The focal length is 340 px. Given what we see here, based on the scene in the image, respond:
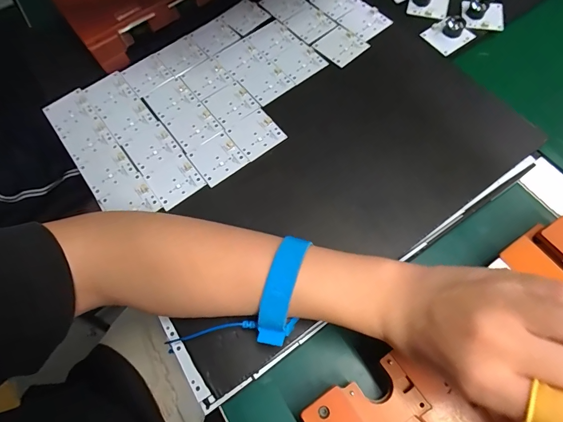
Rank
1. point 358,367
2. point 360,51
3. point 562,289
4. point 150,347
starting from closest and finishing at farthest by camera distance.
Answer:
point 562,289, point 358,367, point 360,51, point 150,347

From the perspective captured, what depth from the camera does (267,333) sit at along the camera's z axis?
0.238 m

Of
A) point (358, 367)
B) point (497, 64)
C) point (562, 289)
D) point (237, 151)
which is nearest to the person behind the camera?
point (562, 289)

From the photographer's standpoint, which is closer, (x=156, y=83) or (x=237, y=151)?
(x=237, y=151)

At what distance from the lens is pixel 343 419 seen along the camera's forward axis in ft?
0.794

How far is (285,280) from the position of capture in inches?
9.02

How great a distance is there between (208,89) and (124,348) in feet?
1.184

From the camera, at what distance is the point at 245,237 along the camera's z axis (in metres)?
0.245

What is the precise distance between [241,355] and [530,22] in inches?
24.61

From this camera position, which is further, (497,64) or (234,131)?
(497,64)

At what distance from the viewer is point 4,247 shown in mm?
229

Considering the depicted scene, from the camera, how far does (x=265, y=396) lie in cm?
28.2

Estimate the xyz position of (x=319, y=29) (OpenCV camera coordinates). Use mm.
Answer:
(43, -202, 383)

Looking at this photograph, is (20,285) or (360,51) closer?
(20,285)

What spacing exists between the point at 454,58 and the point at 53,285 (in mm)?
453

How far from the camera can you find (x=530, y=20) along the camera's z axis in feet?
1.664

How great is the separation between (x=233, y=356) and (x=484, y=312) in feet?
0.585

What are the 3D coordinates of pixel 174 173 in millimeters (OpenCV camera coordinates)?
(-99, -35, 327)

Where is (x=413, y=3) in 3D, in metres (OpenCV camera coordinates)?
(0.162, -0.255, 0.415)

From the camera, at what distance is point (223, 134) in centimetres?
34.2

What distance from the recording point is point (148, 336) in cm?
47.4

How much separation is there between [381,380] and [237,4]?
0.425m

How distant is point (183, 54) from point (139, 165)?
0.139 metres
